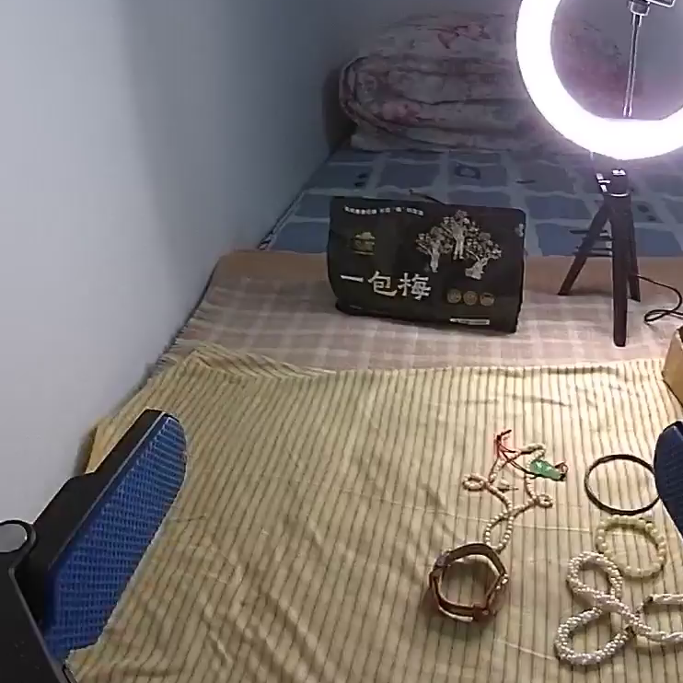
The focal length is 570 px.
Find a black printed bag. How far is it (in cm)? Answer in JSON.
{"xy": [404, 260], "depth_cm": 68.1}
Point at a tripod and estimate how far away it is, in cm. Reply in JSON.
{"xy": [614, 219], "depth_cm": 64.6}
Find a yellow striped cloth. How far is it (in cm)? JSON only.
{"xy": [272, 621], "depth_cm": 34.2}
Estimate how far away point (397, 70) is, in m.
1.314
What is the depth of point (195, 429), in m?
0.515
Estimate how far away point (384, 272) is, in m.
0.688
